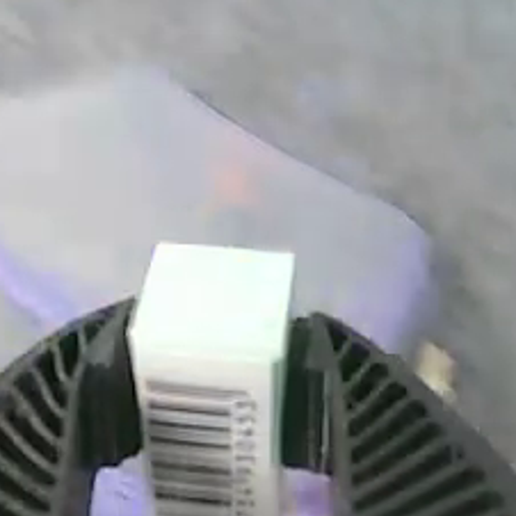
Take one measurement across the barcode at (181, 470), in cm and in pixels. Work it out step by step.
True size ≈ 1.1 cm
Edges: (149, 470), (236, 470)
Size in pixels = 236 - 149 = 87 px
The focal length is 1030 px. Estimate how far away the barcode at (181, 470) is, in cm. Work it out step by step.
Depth = focal length × true size / size in pixels = 1030 × 1.1 / 87 = 13.0 cm
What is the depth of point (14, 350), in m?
0.35
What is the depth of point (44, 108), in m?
0.40
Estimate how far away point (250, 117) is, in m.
0.40
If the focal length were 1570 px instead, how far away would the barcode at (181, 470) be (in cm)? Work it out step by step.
Depth = focal length × true size / size in pixels = 1570 × 1.1 / 87 = 19.9 cm
